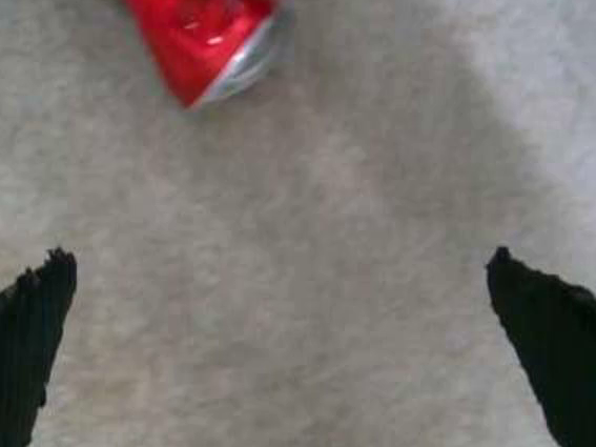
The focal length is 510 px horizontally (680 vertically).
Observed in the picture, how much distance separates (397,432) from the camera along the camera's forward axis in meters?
0.230

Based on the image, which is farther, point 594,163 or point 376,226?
point 594,163

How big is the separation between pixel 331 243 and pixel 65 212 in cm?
11.4

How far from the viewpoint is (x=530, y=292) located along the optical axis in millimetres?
113

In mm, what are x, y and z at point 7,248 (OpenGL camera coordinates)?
(-105, -7, -175)

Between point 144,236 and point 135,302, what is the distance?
0.067ft

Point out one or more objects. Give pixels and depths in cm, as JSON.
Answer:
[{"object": "can", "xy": [186, 3], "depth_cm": 17.7}]

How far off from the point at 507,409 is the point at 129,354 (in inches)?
7.26

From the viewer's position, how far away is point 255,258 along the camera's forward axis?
0.710 ft

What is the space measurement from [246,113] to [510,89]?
159mm

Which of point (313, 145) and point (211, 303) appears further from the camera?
point (313, 145)

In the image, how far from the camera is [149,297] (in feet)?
0.636

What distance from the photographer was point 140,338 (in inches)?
7.44

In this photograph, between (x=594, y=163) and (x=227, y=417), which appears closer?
(x=227, y=417)

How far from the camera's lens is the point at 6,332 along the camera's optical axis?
0.289ft

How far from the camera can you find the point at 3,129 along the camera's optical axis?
183 millimetres

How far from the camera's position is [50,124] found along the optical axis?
0.626 ft

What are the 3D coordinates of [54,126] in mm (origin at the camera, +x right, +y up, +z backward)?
(-94, 28, -191)
